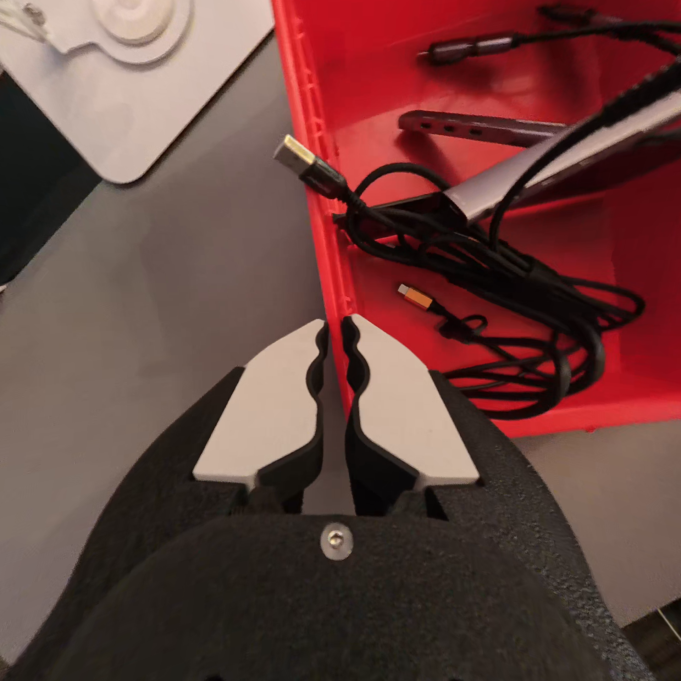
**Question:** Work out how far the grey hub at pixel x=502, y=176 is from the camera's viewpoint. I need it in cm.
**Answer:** Roughly 14.2cm.

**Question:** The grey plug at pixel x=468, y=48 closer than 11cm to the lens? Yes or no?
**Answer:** no

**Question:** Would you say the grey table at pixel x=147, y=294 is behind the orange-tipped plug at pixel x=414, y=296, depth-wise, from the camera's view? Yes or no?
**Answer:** yes

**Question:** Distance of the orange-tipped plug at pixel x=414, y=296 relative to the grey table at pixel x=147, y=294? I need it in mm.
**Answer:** My estimate is 226mm.

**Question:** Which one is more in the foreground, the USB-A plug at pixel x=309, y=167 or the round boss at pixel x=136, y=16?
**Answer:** Going with the USB-A plug.

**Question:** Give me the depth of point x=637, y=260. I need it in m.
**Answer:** 0.187m, roughly.

